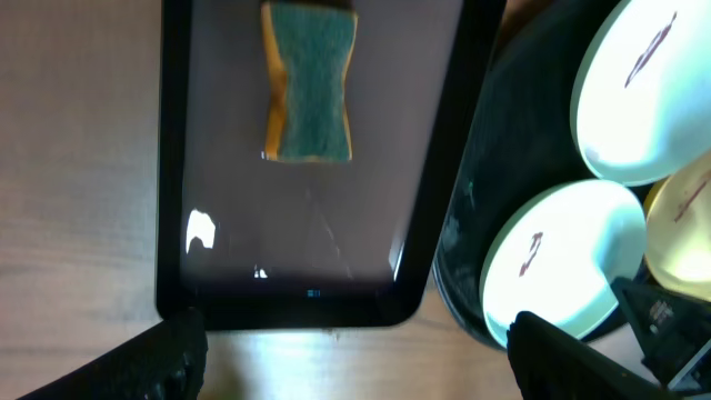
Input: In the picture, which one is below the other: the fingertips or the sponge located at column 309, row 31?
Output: The fingertips.
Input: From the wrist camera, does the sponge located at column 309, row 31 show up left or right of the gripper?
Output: Left.
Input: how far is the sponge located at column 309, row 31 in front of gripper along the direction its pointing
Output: 15.2cm.
